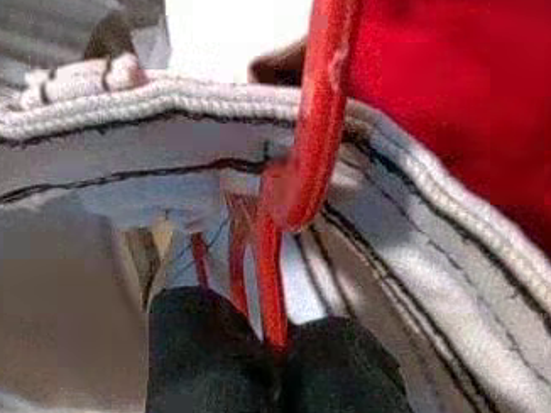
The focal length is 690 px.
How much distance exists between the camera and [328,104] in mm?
78

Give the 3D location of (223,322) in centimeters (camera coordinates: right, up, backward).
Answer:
(-0.6, -1.4, -8.4)

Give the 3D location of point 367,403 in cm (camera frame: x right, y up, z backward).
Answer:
(0.9, -2.0, -6.8)

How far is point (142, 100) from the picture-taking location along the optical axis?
85 mm

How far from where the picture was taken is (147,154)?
9.8cm

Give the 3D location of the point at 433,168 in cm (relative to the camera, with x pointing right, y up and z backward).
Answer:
(2.1, 0.5, -9.4)

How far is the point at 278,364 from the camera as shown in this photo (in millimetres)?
80

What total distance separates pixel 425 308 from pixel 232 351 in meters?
0.039

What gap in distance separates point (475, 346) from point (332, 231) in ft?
0.088

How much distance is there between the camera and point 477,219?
0.303 feet

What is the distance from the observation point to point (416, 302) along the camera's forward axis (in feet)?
0.342

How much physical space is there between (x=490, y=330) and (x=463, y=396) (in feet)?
0.042

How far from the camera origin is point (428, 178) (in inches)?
3.71

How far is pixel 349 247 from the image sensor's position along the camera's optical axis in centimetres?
10.7

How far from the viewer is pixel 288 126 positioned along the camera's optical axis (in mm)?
94

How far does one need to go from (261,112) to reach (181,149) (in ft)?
0.049
